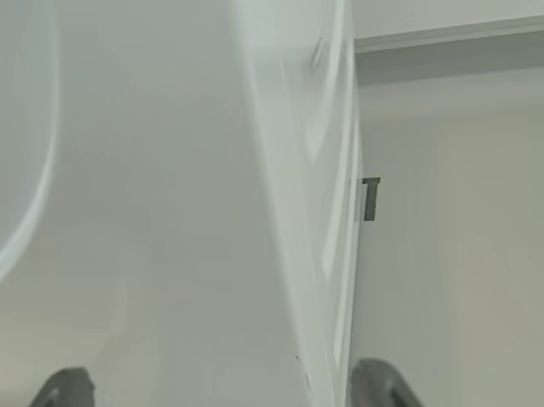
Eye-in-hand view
Please report the distance between the lens and the point at (x=430, y=99). (Unit: centimeters)
=> 99.5 cm
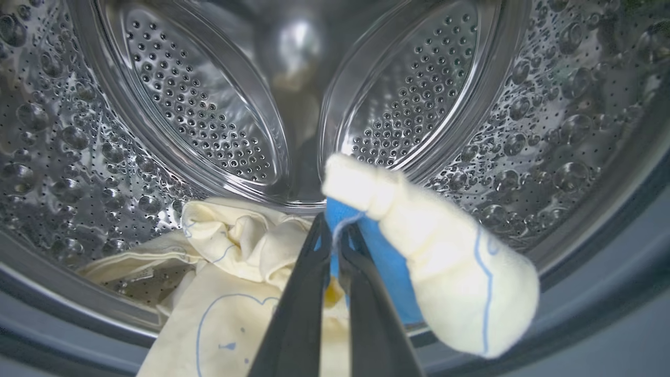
Please report the distance between the lens and the point at (x=77, y=322). (Unit: centimeters)
=> 13.7 cm
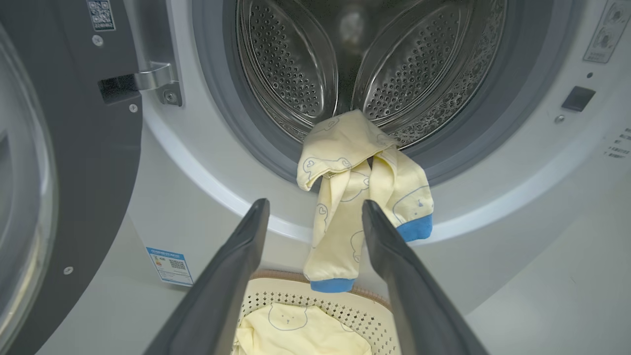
Please report the distance between the lens and the point at (x=581, y=237). (Unit: centimeters)
=> 82.0 cm
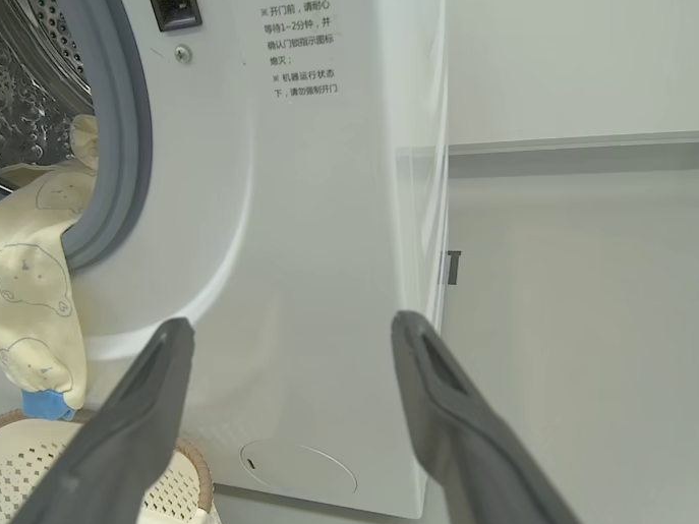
Please report the distance between the lens and the point at (x=472, y=149). (Unit: centimeters)
=> 96.2 cm
